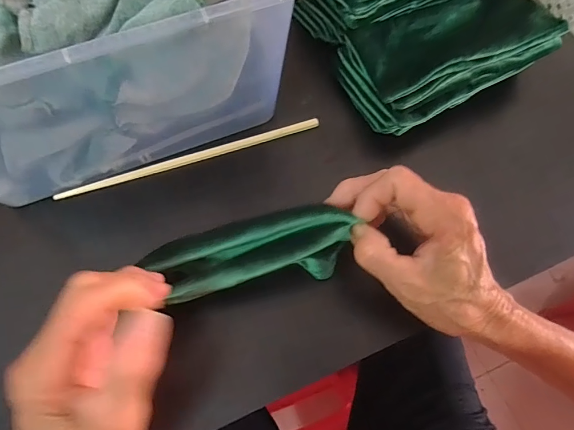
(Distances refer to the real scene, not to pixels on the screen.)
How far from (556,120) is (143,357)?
40.0 centimetres

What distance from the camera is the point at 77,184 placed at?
323 mm

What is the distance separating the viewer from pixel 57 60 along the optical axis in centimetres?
19.7

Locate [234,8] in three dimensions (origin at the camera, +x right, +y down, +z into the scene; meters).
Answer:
(-0.029, -0.115, 0.211)

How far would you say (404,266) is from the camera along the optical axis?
0.23m

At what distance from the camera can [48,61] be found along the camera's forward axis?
0.645 ft

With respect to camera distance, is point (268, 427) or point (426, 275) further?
point (268, 427)

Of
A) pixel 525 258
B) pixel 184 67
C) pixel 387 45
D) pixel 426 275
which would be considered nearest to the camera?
pixel 426 275

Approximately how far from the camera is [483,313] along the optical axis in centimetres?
22.8

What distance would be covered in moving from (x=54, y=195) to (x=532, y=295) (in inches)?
47.26

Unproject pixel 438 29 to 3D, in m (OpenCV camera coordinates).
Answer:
(0.140, -0.172, 0.351)

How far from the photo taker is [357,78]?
0.34 metres

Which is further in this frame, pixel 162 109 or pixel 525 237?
pixel 525 237

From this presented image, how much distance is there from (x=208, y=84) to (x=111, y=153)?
9.9 cm

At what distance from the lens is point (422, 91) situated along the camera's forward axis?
1.016 feet

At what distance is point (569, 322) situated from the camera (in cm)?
86.4

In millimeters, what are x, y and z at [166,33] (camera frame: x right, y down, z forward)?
(-67, -100, 210)

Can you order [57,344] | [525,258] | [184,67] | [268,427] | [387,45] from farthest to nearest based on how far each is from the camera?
[268,427]
[387,45]
[525,258]
[184,67]
[57,344]

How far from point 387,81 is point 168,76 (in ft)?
0.57

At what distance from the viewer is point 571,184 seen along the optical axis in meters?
0.34

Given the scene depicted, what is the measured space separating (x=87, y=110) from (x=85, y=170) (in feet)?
0.22

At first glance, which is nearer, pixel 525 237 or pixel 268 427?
pixel 525 237

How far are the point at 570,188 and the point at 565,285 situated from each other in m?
0.88
